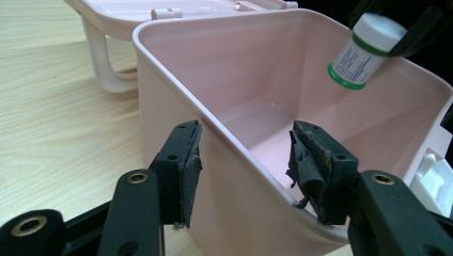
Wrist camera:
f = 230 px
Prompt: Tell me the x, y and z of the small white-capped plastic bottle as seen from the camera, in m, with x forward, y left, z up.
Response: 0.175, -0.117, 0.072

